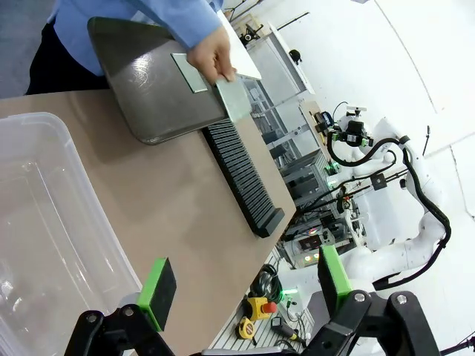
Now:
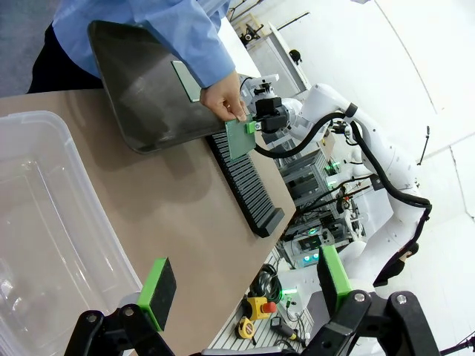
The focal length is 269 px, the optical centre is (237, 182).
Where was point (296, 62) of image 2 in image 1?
[296, 62]
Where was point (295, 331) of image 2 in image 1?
[296, 331]
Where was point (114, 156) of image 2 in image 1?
[114, 157]
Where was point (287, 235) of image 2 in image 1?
[287, 235]
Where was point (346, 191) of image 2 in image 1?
[347, 191]
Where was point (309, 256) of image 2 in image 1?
[309, 256]
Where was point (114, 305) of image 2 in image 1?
[114, 305]
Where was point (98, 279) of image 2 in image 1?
[98, 280]
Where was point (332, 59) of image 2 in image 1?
[332, 59]
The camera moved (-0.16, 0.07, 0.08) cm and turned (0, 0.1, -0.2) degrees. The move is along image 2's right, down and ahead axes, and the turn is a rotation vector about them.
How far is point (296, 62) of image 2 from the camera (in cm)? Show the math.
In image 1: (296, 62)
Lens distortion: too large to triangulate
Depth ≈ 314.4 cm
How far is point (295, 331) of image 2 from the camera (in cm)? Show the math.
In image 1: (296, 331)
Lens distortion: too large to triangulate
Depth ≈ 100.6 cm
